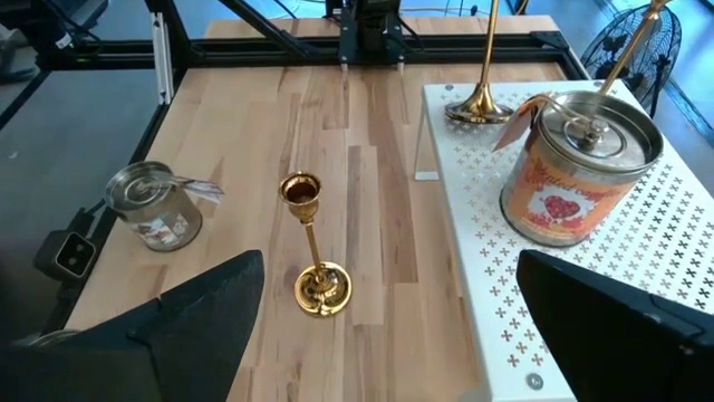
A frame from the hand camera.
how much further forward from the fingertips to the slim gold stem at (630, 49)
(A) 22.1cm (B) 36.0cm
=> (A) 22.1cm
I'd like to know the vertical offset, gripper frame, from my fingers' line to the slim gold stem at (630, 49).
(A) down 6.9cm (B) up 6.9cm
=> (B) up 6.9cm
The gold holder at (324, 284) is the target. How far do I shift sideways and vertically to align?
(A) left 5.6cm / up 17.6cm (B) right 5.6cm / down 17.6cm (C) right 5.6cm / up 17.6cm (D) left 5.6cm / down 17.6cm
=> (D) left 5.6cm / down 17.6cm
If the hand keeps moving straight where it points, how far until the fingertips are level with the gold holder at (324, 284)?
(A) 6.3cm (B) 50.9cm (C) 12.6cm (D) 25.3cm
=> (D) 25.3cm
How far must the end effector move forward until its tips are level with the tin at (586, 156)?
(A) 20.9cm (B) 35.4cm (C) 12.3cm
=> (C) 12.3cm
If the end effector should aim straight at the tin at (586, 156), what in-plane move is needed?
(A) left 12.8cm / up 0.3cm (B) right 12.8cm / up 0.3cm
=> (B) right 12.8cm / up 0.3cm
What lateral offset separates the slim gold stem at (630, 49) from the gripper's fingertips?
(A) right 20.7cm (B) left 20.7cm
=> (A) right 20.7cm
